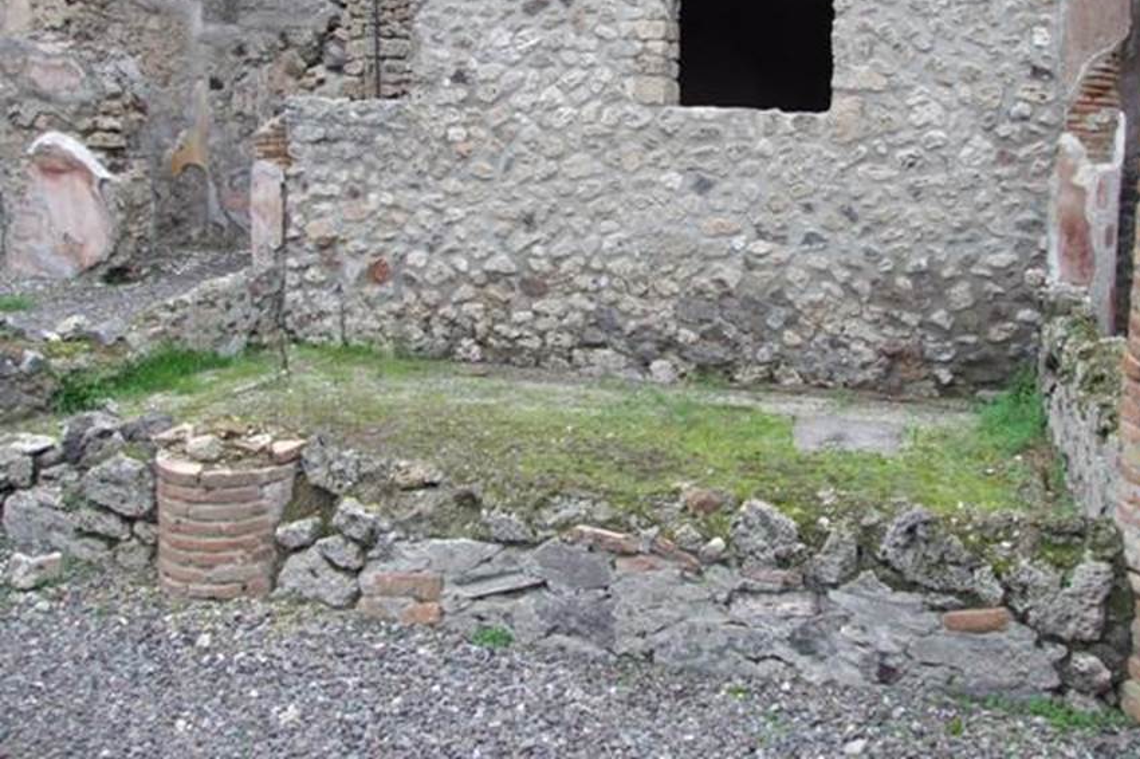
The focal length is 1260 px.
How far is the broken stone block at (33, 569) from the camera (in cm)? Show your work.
Opposite edges: (3, 572), (62, 571)
Actual span ≈ 21.9 cm
Span in pixels = √((62 - 3)² + (572 - 571)²) = 59 px
Distance = focal length · actual span / span in pixels = 1260 · 21.9 / 59 = 467.7 cm
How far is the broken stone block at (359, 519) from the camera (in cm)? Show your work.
Opposite edges: (335, 508), (378, 538)
Actual span ≈ 18.1 cm
Span in pixels = √((378 - 335)² + (538 - 508)²) = 52 px
Distance = focal length · actual span / span in pixels = 1260 · 18.1 / 52 = 438.6 cm
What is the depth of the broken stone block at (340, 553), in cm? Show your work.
Opposite edges: (317, 539), (362, 567)
Actual span ≈ 18.5 cm
Span in pixels = √((362 - 317)² + (567 - 539)²) = 53 px
Distance = focal length · actual span / span in pixels = 1260 · 18.5 / 53 = 439.8 cm
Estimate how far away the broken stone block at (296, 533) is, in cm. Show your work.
Opposite edges: (275, 540), (322, 528)
Actual span ≈ 17.3 cm
Span in pixels = √((322 - 275)² + (540 - 528)²) = 49 px
Distance = focal length · actual span / span in pixels = 1260 · 17.3 / 49 = 444.9 cm
